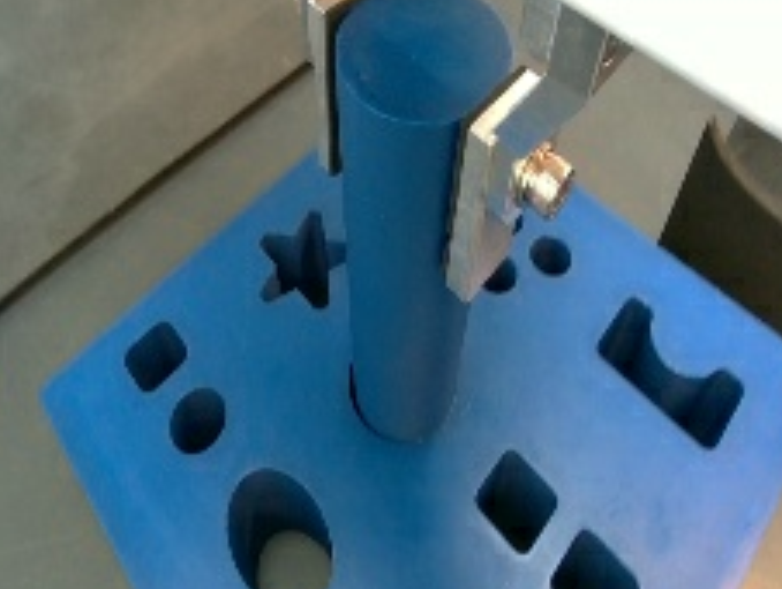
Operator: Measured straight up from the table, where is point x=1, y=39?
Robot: Roughly 7.6 centimeters
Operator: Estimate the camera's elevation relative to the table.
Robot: Roughly 23.8 centimeters
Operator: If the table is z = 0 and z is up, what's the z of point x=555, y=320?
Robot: Roughly 4.9 centimeters
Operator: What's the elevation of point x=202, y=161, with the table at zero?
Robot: Roughly 0.0 centimeters
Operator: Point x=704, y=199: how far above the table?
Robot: Roughly 4.1 centimeters
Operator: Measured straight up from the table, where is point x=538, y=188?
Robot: Roughly 15.8 centimeters
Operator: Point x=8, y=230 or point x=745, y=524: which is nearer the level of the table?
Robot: Point x=8, y=230
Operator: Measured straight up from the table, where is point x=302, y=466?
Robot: Roughly 4.9 centimeters
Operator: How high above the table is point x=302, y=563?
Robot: Roughly 0.0 centimeters
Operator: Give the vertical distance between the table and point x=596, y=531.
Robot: Roughly 5.1 centimeters
